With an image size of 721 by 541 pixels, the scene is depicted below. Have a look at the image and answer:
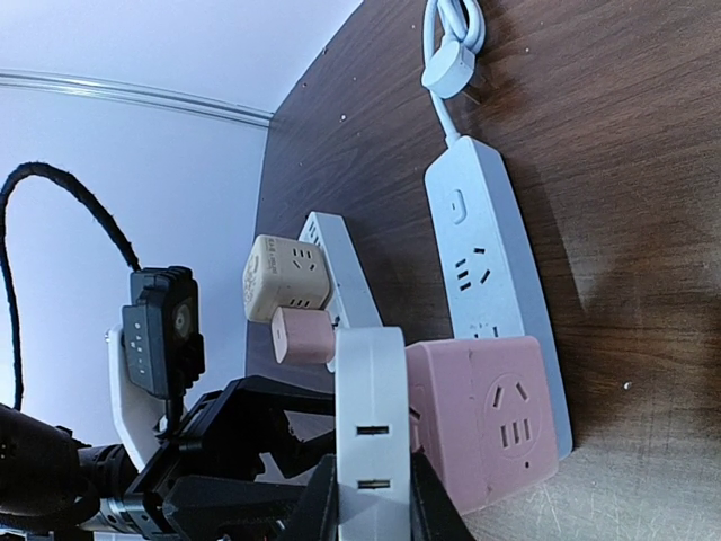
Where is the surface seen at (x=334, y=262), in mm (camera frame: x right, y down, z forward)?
(-27, -5, 323)

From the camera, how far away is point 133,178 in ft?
2.102

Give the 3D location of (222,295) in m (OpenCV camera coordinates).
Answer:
(-0.277, 0.053, 0.703)

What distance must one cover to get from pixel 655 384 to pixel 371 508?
12.5cm

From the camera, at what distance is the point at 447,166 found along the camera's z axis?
20.4 centimetres

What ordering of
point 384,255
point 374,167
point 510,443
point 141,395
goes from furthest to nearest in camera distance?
point 374,167 → point 384,255 → point 141,395 → point 510,443

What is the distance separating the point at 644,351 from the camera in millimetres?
126

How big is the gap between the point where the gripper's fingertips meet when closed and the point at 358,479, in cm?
2.0

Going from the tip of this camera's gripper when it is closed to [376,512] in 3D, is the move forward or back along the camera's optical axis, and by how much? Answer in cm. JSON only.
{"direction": "back", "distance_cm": 2.2}

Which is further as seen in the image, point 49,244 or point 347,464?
point 49,244

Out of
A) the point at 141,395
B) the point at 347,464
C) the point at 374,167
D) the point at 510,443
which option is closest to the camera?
the point at 347,464

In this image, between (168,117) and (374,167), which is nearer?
(374,167)

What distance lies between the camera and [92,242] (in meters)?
0.590

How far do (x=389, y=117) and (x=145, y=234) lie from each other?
0.549 meters

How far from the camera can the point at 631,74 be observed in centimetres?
13.5

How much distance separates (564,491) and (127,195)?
30.71 inches

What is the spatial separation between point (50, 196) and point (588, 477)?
2.791ft

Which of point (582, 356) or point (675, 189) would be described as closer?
point (675, 189)

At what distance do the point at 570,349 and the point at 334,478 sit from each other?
131 millimetres

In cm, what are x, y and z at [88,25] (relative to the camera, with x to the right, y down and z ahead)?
(-46.7, -40.8, 43.2)

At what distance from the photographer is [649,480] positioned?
11.0 centimetres

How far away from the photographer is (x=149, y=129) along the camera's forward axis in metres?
0.664

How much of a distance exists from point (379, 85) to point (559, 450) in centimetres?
34.1

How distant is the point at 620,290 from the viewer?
0.140m

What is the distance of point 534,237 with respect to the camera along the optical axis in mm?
184

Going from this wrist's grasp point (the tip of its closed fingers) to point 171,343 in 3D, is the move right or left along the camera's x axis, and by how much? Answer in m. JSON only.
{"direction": "left", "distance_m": 0.081}

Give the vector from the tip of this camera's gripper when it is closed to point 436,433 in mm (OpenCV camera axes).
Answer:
(19, -6, 12)
